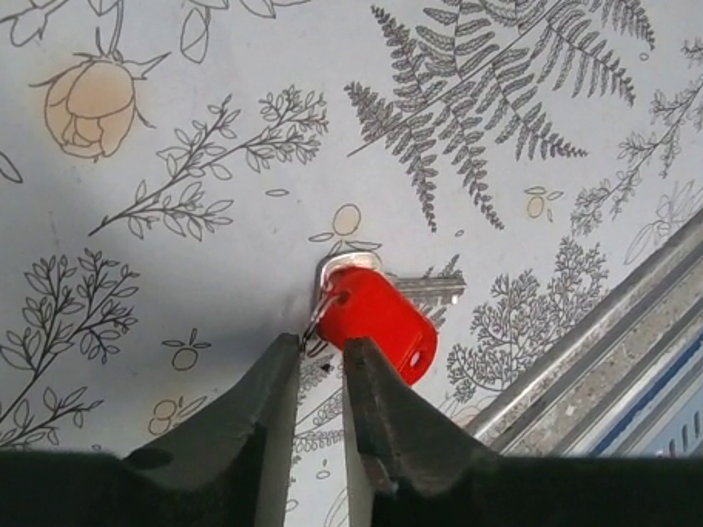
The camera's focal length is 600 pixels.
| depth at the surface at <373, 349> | 13 centimeters. |
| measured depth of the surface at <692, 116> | 24 centimeters. |
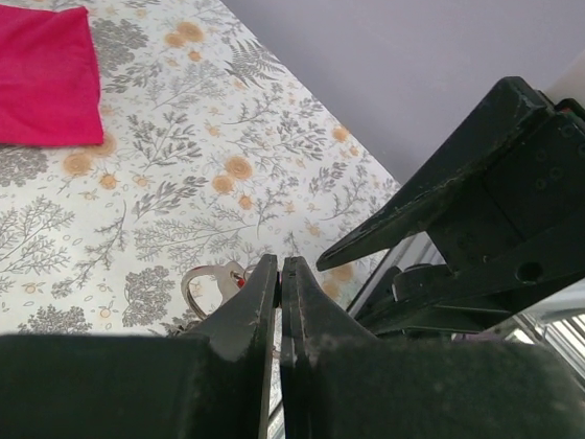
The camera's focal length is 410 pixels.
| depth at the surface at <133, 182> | 49 centimeters. |
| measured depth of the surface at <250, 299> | 10 centimeters. |
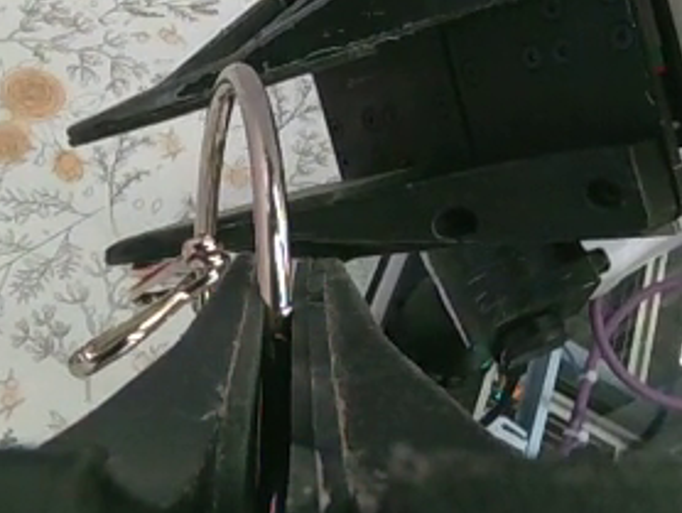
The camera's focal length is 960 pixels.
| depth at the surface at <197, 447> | 8 centimeters. |
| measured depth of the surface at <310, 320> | 11 centimeters. |
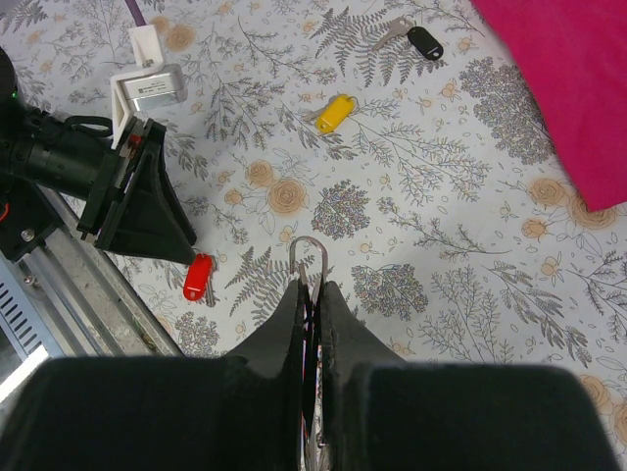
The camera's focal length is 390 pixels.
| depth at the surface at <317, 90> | 42 centimeters. |
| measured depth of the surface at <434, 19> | 42 centimeters. |
